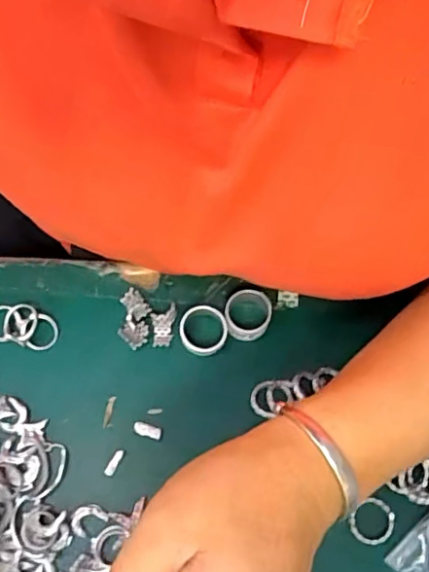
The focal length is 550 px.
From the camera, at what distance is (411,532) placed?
292 mm

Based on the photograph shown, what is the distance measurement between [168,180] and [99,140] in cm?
3.2

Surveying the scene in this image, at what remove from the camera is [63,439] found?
309 mm

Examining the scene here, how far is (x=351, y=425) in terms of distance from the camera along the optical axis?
8.48 inches

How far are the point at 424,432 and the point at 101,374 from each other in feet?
0.607

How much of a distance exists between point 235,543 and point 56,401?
0.172 metres

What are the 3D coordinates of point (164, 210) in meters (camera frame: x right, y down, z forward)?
(-0.023, -0.034, 0.252)

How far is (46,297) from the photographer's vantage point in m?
0.341

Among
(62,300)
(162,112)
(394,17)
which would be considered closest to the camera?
(394,17)

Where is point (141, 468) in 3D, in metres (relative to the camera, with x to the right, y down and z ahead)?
(-0.041, 0.103, 0.303)

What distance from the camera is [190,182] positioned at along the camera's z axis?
238 millimetres

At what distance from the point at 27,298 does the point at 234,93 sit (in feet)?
0.651

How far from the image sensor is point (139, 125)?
22.0 centimetres

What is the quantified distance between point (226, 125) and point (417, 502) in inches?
8.86

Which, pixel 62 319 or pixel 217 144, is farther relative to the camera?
pixel 62 319

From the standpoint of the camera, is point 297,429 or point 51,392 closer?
point 297,429

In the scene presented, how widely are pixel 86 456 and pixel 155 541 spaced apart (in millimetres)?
129

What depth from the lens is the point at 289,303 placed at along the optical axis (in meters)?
0.345

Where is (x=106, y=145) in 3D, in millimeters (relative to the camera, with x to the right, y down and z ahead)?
(-44, -57, 228)

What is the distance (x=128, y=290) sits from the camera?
33.8 cm

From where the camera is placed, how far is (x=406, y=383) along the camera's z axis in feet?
0.735

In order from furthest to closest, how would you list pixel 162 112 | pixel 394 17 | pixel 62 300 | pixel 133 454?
pixel 62 300
pixel 133 454
pixel 162 112
pixel 394 17

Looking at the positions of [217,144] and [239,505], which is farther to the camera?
[217,144]
